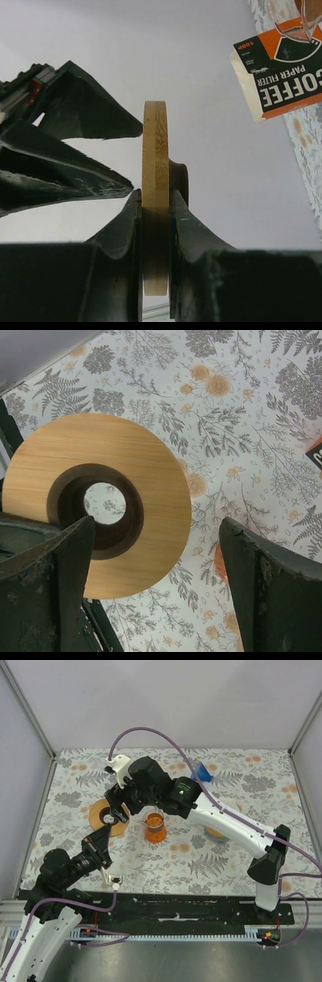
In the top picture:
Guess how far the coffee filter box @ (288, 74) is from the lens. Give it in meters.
Roughly 0.403 m.
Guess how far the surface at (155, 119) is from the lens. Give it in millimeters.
Roughly 130 mm.
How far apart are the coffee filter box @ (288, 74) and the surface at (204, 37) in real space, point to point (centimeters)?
Roughly 35.8 cm.
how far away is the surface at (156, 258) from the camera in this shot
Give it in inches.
Roughly 4.2 in.
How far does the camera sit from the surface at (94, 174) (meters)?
Roughly 0.158 m.
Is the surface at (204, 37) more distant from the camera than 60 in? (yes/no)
No.
